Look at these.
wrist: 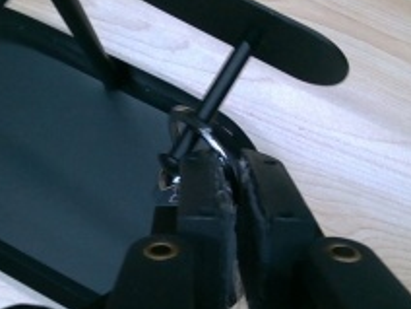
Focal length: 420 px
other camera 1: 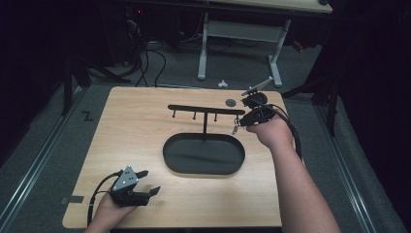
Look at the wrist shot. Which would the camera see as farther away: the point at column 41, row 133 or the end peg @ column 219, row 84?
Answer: The point at column 41, row 133, by depth.
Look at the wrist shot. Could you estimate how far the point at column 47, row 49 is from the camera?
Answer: 30.9 centimetres or so.
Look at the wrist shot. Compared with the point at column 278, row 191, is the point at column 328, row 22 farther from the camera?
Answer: yes
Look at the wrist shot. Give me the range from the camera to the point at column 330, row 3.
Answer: About 32.2 centimetres from the camera.
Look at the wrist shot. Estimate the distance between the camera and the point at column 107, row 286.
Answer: It's roughly 28.2 centimetres from the lens.
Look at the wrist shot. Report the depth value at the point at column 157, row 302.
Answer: Close to 5.9 centimetres.
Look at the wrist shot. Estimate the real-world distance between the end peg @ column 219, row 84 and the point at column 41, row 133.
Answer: 22.9 centimetres
